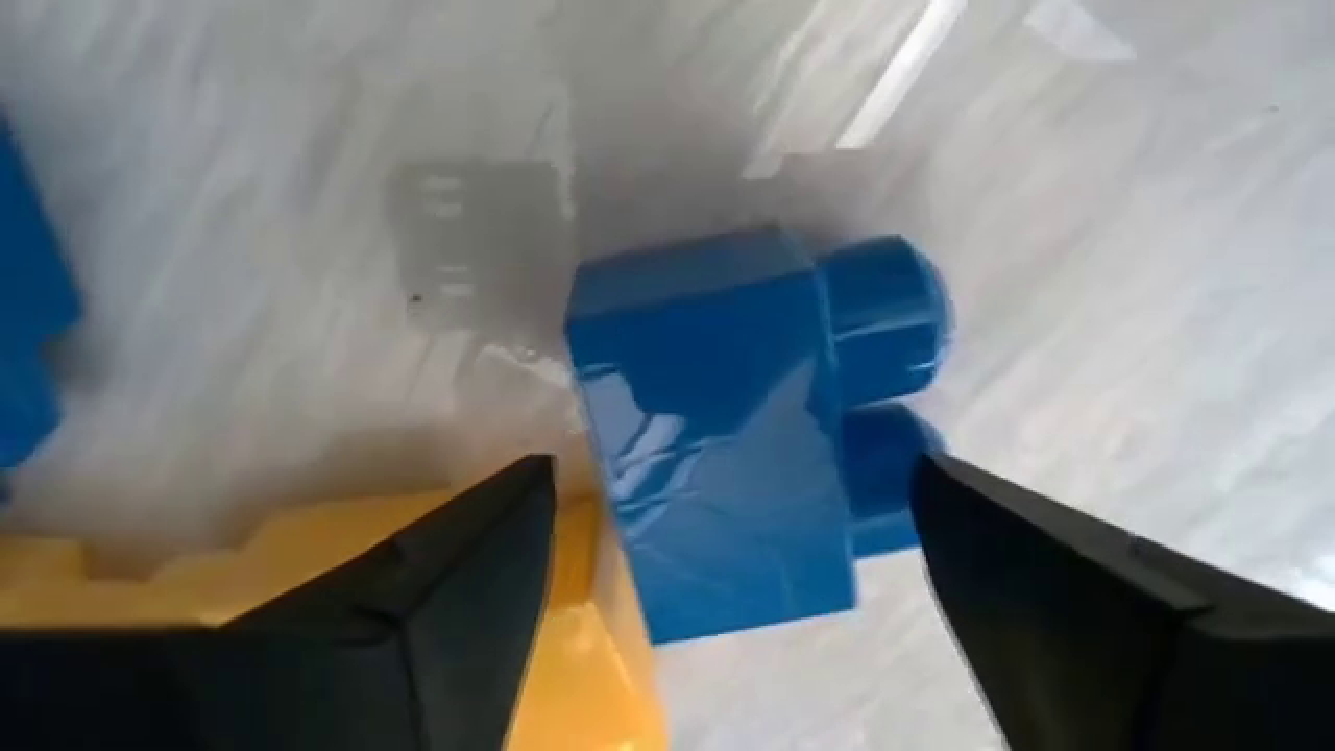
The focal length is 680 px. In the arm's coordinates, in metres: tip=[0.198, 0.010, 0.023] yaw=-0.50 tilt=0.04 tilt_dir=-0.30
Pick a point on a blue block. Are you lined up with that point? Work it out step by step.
Blue block: pixel (718, 459)
Where the gripper would land: (730, 491)
Offset right in the picture ~ -0.003 m
Offset up in the picture ~ 0.008 m
Picture right, in the arm's axes = (cos(yaw), sin(yaw)) = (cos(-0.50), sin(-0.50)) = (0.878, -0.479)
Picture up, in the arm's axes = (-sin(yaw), cos(yaw)) = (0.479, 0.878)
Move = offset right * picture right + offset up * picture up = -0.003 * (0.878, -0.479) + 0.008 * (0.479, 0.878) = (0.001, 0.008) m
New position = tip + move = (0.198, 0.010) + (0.001, 0.008) = (0.199, 0.018) m
Length of the move = sqrt(0.001**2 + 0.008**2) = 0.008 m
Lined up (within 0.02 m)? 0.008 < 0.02, so yes
